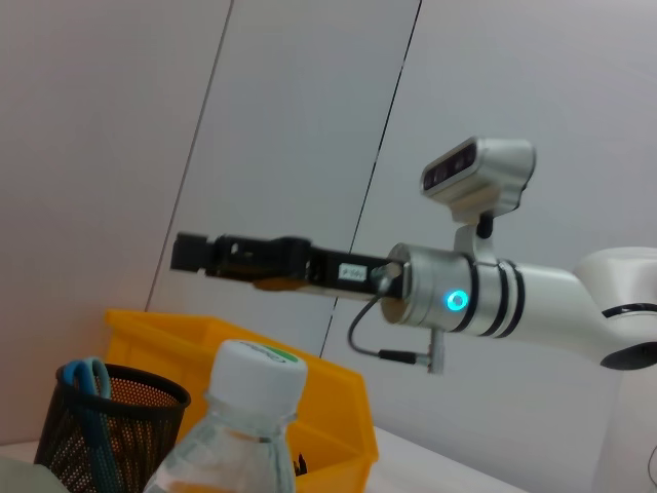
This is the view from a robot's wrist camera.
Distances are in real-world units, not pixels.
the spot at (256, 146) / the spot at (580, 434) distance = 562 mm.
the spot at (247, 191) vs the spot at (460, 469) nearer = The spot at (247, 191).
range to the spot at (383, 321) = 937 mm.
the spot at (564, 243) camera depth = 850 mm.
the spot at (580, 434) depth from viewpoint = 827 mm.
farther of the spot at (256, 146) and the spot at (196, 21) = The spot at (256, 146).
